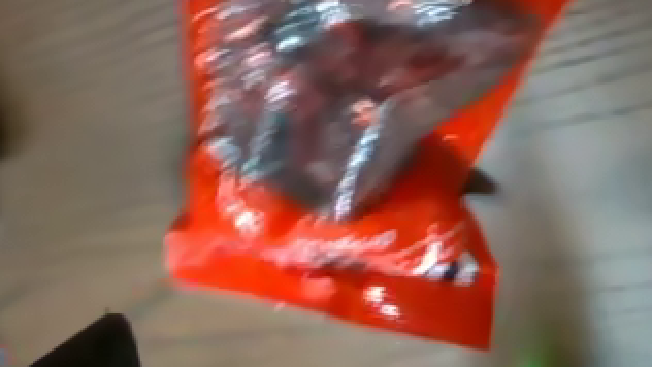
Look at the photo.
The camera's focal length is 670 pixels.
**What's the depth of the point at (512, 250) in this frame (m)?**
In this image, the depth of the point at (512, 250) is roughly 0.25 m.

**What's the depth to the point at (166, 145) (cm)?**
The distance between the lens and the point at (166, 145) is 24 cm.

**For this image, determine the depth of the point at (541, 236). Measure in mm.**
The camera is separated from the point at (541, 236) by 244 mm.

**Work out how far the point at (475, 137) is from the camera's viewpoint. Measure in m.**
Relative to the camera, the point at (475, 137) sits at a depth of 0.18 m.

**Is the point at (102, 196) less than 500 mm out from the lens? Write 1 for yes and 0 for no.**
1

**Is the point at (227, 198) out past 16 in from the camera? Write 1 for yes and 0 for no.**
0

